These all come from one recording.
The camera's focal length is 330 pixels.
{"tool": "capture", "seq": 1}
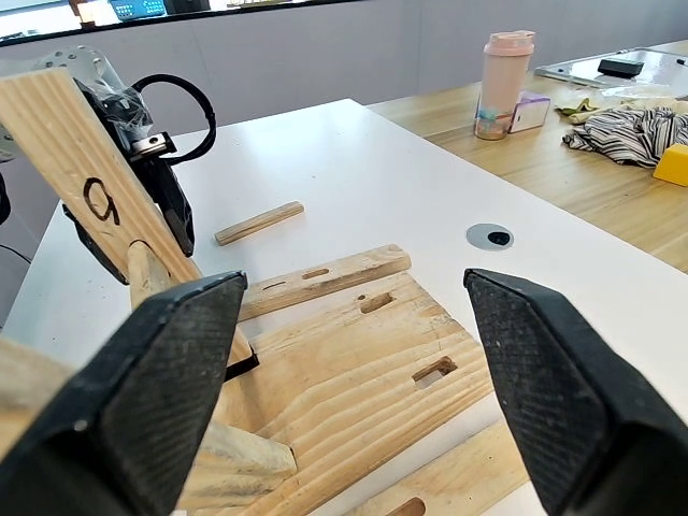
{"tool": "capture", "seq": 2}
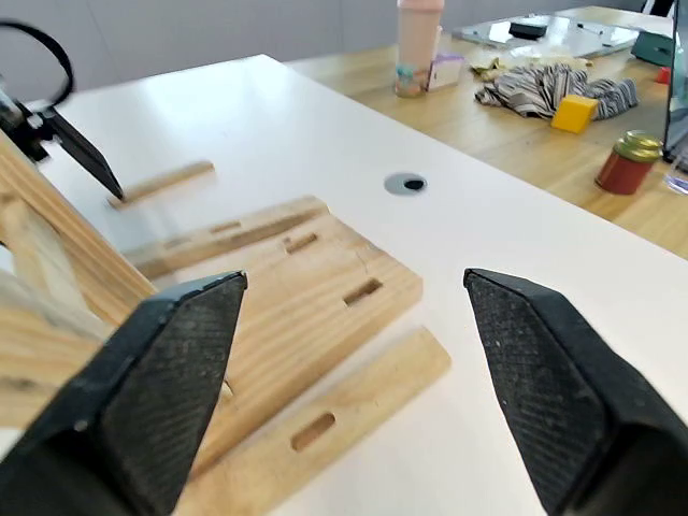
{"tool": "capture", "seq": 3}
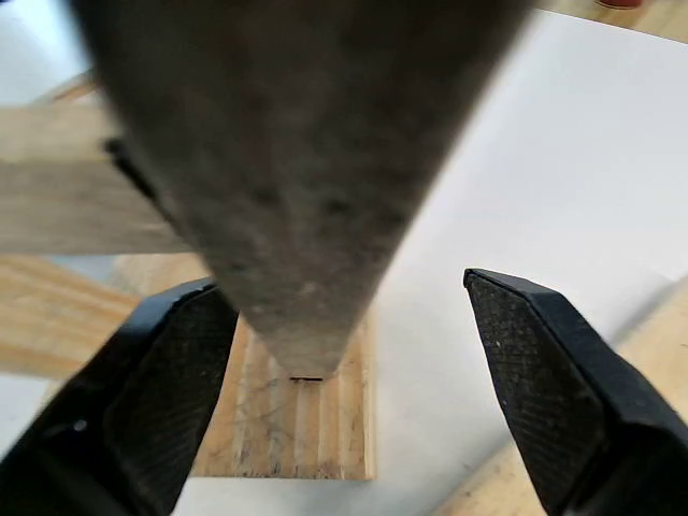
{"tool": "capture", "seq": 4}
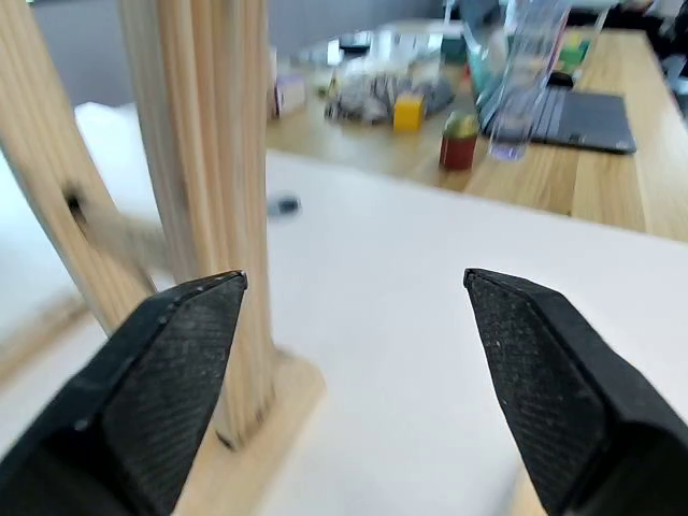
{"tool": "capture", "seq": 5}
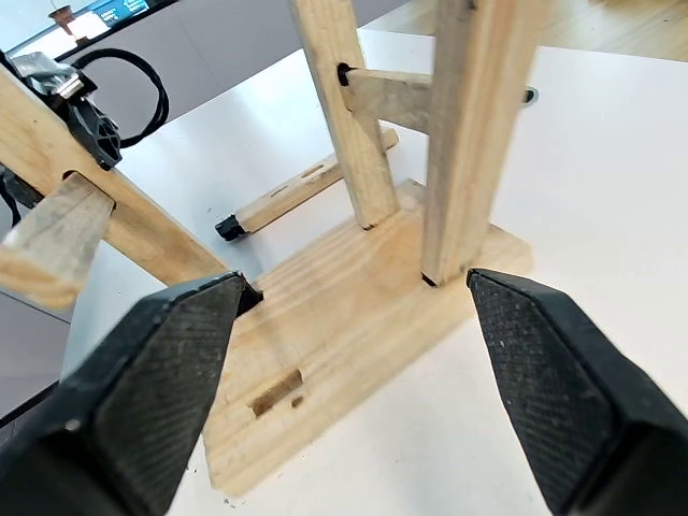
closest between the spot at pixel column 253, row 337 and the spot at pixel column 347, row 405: The spot at pixel column 347, row 405
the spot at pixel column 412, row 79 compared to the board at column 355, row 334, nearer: The spot at pixel column 412, row 79
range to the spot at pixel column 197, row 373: 7 centimetres
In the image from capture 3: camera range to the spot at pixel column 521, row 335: 7 centimetres
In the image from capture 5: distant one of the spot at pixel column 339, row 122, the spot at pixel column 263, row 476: The spot at pixel column 339, row 122
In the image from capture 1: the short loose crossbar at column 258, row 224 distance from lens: 48 centimetres
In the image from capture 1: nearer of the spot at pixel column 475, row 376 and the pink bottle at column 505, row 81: The spot at pixel column 475, row 376
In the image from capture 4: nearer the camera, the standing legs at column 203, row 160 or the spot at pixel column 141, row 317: The spot at pixel column 141, row 317
